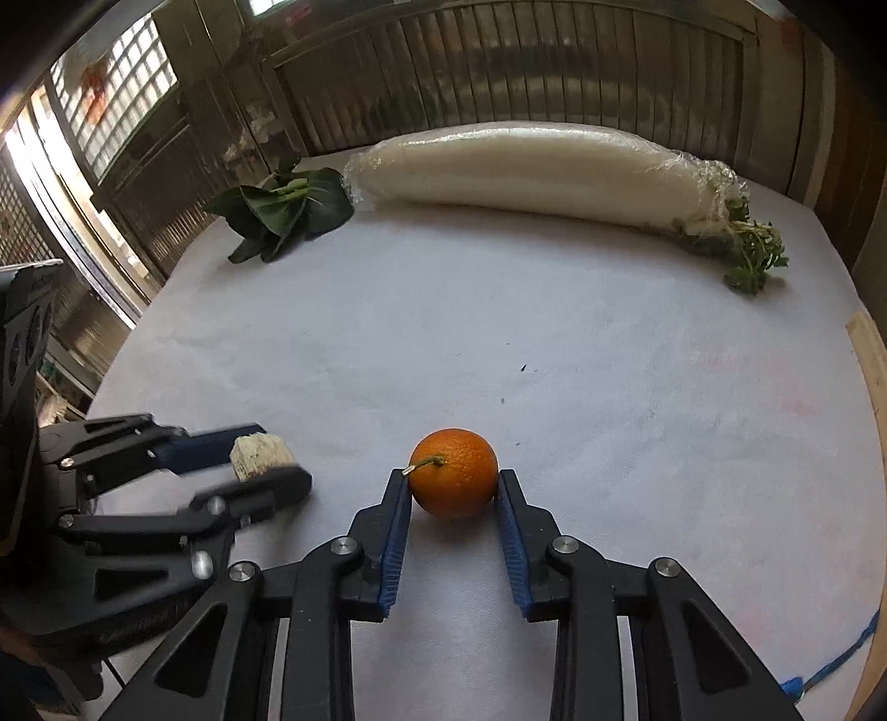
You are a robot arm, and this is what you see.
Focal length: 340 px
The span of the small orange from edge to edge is 0.031 m.
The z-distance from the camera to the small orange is 0.108 m.
